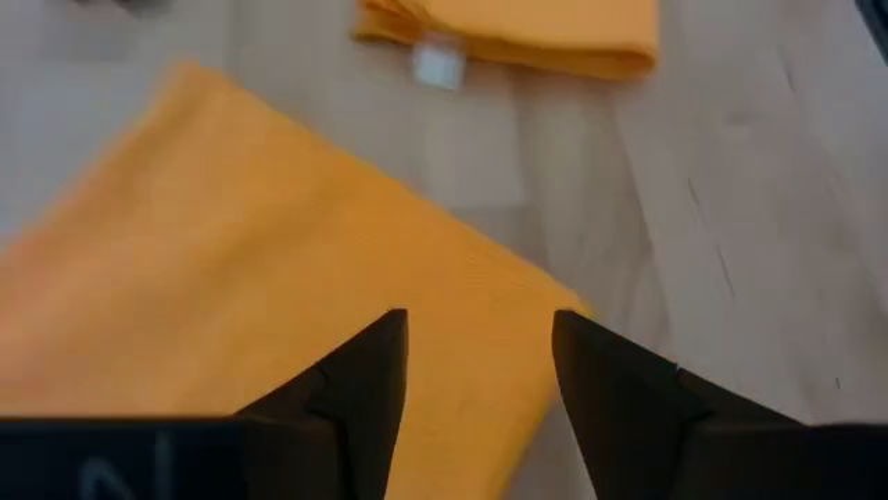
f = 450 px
[request] The small white tag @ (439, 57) doesn't move. Which way, right or left, does the orange microfiber towel @ (232, 243) need to travel in the image to reach it?
[reply] right
[request] In the robot's view, is the small white tag wider than 10 millimetres? Reply YES or NO.
[reply] YES
[request] To get to the small white tag, does the orange microfiber towel @ (232, 243) need to travel up or down in the frame?
[reply] up
